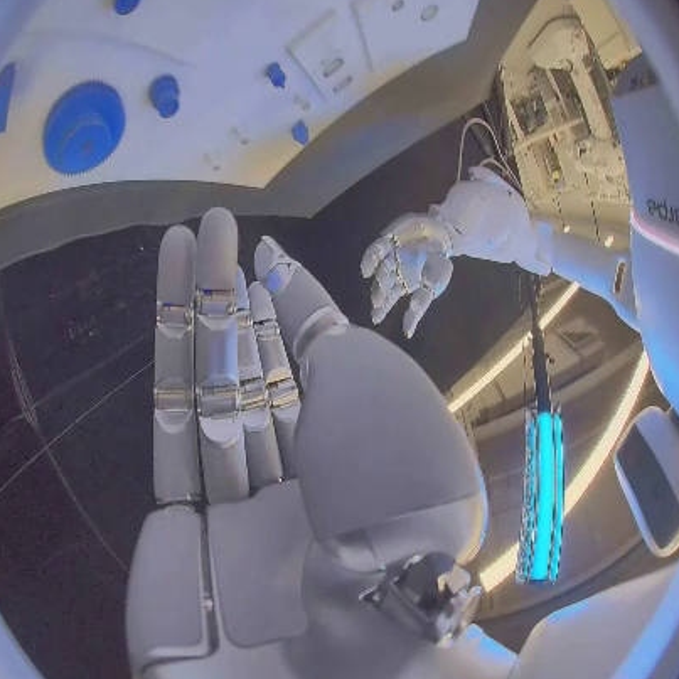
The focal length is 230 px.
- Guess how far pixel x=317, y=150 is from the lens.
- Approximately 36.8 centimeters.
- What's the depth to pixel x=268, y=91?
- It's about 17.6 centimeters away.
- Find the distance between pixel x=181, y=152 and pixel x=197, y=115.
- Close to 4.4 centimeters.
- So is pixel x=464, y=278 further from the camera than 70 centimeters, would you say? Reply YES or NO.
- YES
